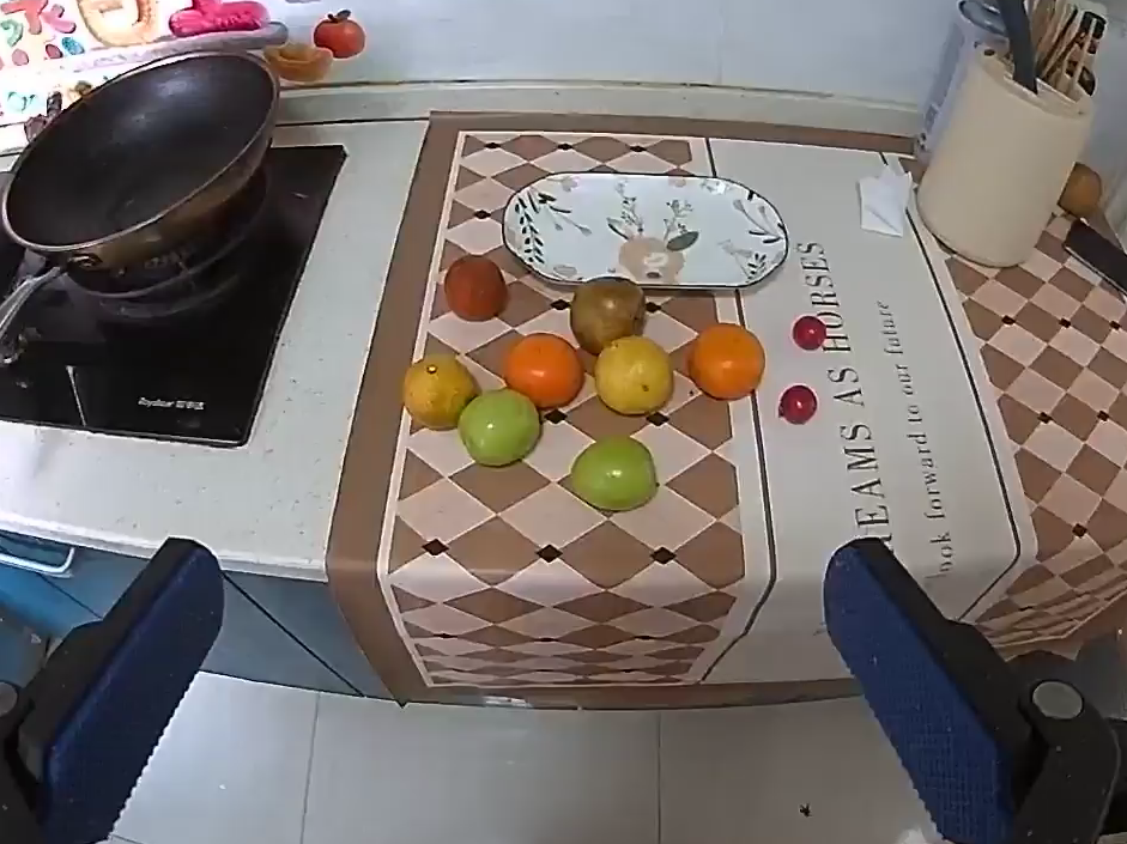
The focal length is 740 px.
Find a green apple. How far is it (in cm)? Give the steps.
Pixel: (498, 425)
Opposite edges: (463, 442), (538, 414)
Size in the image = √((538 - 463)² + (442 - 414)²) = 80 px
True size ≈ 6.0 cm
Depth = focal length · true size / size in the image = 740 · 6.0 / 80 = 55.5 cm
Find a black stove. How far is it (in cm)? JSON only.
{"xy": [165, 350], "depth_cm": 64.6}
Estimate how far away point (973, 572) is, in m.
0.50
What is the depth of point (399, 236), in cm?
73.7
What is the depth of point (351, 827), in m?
1.00
